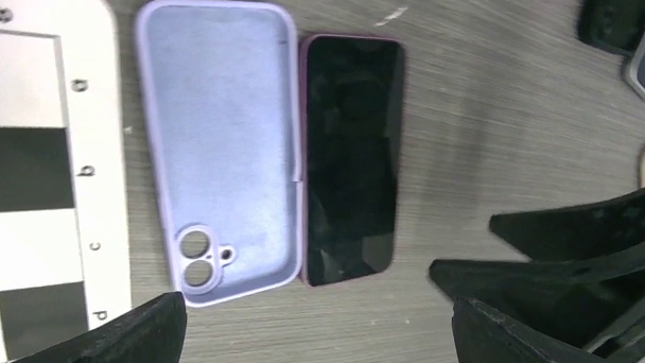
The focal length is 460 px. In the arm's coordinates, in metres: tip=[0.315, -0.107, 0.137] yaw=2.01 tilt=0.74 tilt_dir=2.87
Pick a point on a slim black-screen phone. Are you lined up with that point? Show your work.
Slim black-screen phone: pixel (352, 78)
Going straight down, the gripper lands at: (206, 217)
Error right in the picture ≈ 0.086 m
Error up in the picture ≈ 0.071 m
Picture right, in the arm's axes = (cos(yaw), sin(yaw)) = (cos(2.01), sin(2.01)) = (-0.425, 0.905)
Picture up, in the arm's axes = (-sin(yaw), cos(yaw)) = (-0.905, -0.425)
Move = error right × picture right + error up × picture up = 0.086 × (-0.425, 0.905) + 0.071 × (-0.905, -0.425) = (-0.101, 0.048) m
New position = tip + move = (0.315, -0.107) + (-0.101, 0.048) = (0.214, -0.059) m
Length of the move = √((-0.101)² + 0.048²) = 0.112 m
Lined up (within 0.02 m)? 0.112 ≥ 0.02, so no
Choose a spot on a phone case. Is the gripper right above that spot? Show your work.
Phone case: pixel (218, 46)
Going straight down, the gripper lands at: (206, 217)
Error right in the picture ≈ 0.012 m
Error up in the picture ≈ 0.085 m
Picture right, in the arm's axes = (cos(yaw), sin(yaw)) = (cos(2.01), sin(2.01)) = (-0.425, 0.905)
Picture up, in the arm's axes = (-sin(yaw), cos(yaw)) = (-0.905, -0.425)
Move = error right × picture right + error up × picture up = 0.012 × (-0.425, 0.905) + 0.085 × (-0.905, -0.425) = (-0.082, -0.025) m
New position = tip + move = (0.315, -0.107) + (-0.082, -0.025) = (0.233, -0.132) m
Length of the move = √((-0.082)² + (-0.025)²) = 0.086 m
Lined up (within 0.02 m)? 0.086 ≥ 0.02, so no
